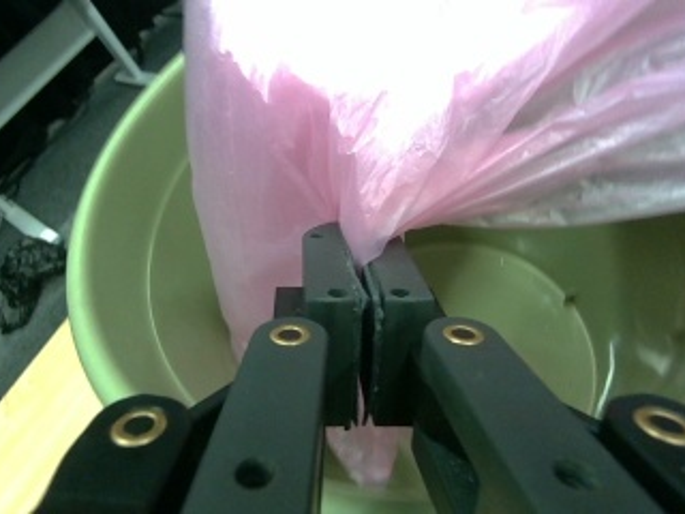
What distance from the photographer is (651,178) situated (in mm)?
103

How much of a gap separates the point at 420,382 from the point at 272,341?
25 millimetres

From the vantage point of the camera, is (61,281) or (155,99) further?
(61,281)

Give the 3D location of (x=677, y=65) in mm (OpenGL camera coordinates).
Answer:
(68, 39, -100)

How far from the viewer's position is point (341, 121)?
4.14 inches

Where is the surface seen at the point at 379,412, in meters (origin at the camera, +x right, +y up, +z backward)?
(0.007, -0.028, -0.084)

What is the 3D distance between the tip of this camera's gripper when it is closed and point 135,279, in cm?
9.1

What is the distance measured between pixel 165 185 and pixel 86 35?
1972 millimetres

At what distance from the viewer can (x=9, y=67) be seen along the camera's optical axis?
1.558m

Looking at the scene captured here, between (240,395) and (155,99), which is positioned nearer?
(240,395)

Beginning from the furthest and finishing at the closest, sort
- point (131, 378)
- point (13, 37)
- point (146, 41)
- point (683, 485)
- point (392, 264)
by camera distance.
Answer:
point (146, 41)
point (13, 37)
point (131, 378)
point (392, 264)
point (683, 485)

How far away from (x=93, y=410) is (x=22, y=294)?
1.262 metres

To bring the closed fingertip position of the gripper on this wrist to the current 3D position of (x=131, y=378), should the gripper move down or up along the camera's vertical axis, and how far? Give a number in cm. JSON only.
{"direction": "down", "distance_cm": 2.5}

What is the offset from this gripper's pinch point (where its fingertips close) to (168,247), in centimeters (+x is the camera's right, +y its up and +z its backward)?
(-7.3, 1.1, -7.2)

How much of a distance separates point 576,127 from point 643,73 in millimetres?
17

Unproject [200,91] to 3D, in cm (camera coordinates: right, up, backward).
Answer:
(-3.8, 4.4, -12.0)

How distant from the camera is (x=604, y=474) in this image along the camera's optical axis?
4.9 centimetres

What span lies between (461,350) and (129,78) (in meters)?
2.181

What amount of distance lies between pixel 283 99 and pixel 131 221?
91 millimetres

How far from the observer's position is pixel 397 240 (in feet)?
0.339

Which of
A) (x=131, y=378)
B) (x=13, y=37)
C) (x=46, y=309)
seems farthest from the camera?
(x=13, y=37)

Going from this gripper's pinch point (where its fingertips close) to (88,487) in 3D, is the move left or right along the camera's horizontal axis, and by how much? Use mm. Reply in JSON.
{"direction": "left", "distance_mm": 29}

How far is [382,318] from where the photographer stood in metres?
0.081

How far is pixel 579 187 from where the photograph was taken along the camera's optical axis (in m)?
0.105

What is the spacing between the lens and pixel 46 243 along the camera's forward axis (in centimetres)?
141.1

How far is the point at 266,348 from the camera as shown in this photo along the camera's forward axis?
6.9 centimetres

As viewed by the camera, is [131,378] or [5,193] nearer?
[131,378]
